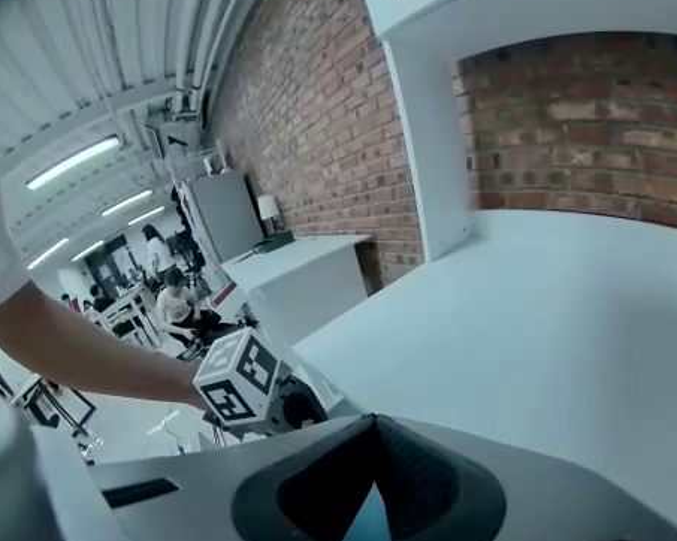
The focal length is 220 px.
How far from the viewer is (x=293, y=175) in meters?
1.530

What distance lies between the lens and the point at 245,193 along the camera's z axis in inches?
87.86

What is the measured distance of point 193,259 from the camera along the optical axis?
410.1cm

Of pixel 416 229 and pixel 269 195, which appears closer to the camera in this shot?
pixel 416 229

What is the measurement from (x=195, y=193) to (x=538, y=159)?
2436mm

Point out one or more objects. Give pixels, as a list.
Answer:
- brick wall (604, 123)

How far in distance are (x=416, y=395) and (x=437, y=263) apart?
373 mm

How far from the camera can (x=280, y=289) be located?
924mm

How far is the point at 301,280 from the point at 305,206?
770 millimetres

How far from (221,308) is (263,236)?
951 mm

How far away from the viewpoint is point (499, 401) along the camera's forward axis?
15.5cm

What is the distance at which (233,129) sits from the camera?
6.843 feet

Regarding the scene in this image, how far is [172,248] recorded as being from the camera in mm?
3869

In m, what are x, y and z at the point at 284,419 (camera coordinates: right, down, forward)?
(-0.083, 0.204, 0.274)

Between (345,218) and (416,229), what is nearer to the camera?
(416,229)

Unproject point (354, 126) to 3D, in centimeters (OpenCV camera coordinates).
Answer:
(5.4, -64.0, 94.1)

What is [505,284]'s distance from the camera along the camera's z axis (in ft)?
1.089
